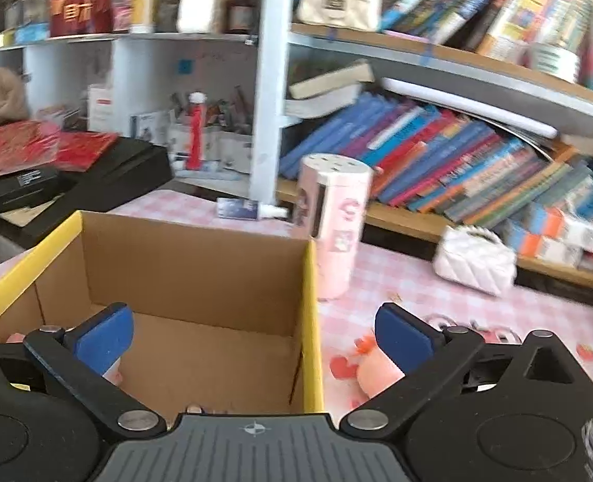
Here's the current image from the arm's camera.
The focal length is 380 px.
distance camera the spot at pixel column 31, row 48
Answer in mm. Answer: Estimated at 824 mm.
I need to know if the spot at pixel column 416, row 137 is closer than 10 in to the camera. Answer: No.
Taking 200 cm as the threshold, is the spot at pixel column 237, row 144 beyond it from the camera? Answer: No.
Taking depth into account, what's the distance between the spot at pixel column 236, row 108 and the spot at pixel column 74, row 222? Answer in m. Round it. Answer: roughly 0.59 m
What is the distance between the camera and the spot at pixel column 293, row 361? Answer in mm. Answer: 375 mm or so.
